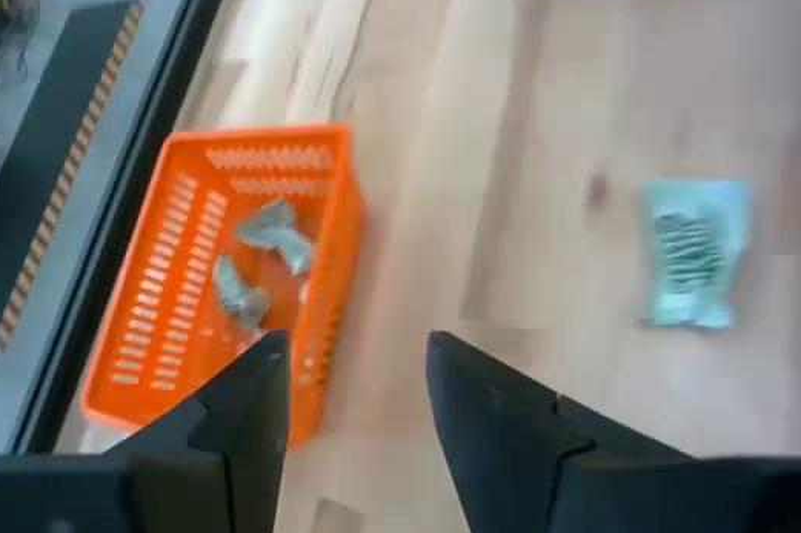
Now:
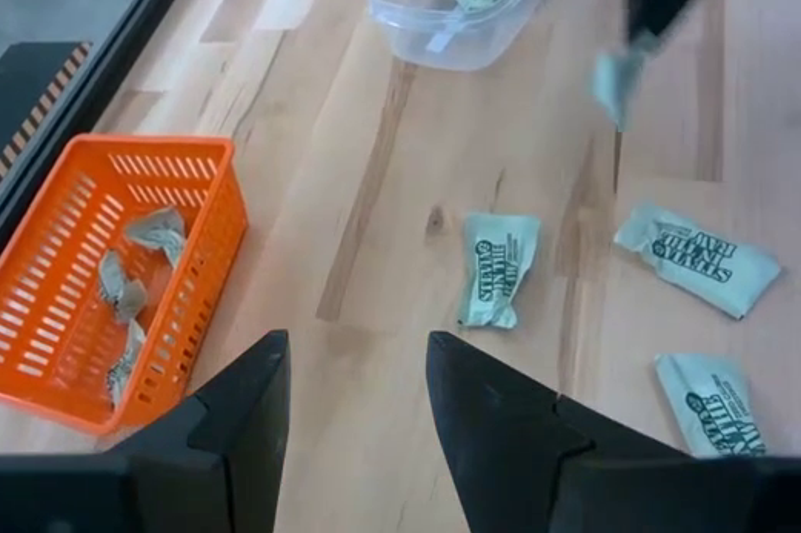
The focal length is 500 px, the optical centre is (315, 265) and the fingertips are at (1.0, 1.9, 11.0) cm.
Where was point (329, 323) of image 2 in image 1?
[476, 324]
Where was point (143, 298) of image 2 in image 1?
[265, 305]
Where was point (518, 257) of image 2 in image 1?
[722, 235]
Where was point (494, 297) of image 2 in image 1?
[694, 288]
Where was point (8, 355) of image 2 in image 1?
[141, 375]
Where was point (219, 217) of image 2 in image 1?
[341, 214]
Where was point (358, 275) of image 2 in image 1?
[505, 266]
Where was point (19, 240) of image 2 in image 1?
[132, 259]
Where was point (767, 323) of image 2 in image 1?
out of view
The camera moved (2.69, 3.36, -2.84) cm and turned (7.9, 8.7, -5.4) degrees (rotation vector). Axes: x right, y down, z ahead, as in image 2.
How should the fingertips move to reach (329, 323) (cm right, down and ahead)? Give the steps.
Match in image 1: (476, 324)
Lens distortion: small
With the camera's turn undone = (476, 324) rotated by (-7.9, -8.7, 5.4) degrees = (389, 404)
Disparity in y = 404 - 323 = 81 px
Pixels from centre = 404 - 265 = 139 px
Depth = (focal length × move down - pixels from centre × move ahead) / disparity = (500 × 3.36 - 139 × (-2.84)) / 81 = (1680 - (-394.76)) / 81 = 2074.76 / 81 = 25.6 cm
Right of the camera = (x - centre x) × depth / focal length = (329 - 315) × 25.6 / 500 = 0.7 cm
Down from the camera = (y - centre y) × depth / focal length = (323 - 265) × 25.6 / 500 = 3.0 cm
Offset = (right, down, depth) - fingertips = (0.7, 3.0, 25.6) - (1.0, 1.9, 11.0) = (-0.3, 1.1, 14.6) cm
Between the fingers? no
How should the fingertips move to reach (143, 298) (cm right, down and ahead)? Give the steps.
Match in image 1: (265, 305)
Lens distortion: small
With the camera's turn undone = (265, 305) rotated by (-7.9, -8.7, 5.4) degrees = (178, 369)
Disparity in y = 369 - 298 = 71 px
Pixels from centre = 369 - 265 = 104 px
Depth = (focal length × move down - pixels from centre × move ahead) / disparity = (500 × 3.36 - 104 × (-2.84)) / 71 = (1680 - (-295.36)) / 71 = 1975.36 / 71 = 27.8 cm
Right of the camera = (x - centre x) × depth / focal length = (143 - 315) × 27.8 / 500 = -9.6 cm
Down from the camera = (y - centre y) × depth / focal length = (298 - 265) × 27.8 / 500 = 1.8 cm
Offset = (right, down, depth) - fingertips = (-9.6, 1.8, 27.8) - (1.0, 1.9, 11.0) = (-10.6, -0.1, 16.8) cm
Between the fingers? no
